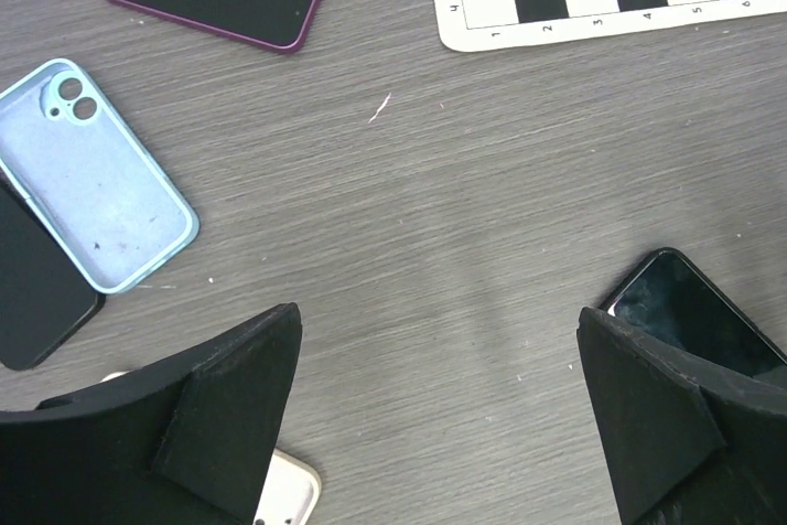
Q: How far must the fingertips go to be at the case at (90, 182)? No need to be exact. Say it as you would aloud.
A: Eleven inches.
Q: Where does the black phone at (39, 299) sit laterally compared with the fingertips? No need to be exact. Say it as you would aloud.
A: Ten inches to the left.
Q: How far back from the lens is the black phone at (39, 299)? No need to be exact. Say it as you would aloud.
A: Twelve inches.
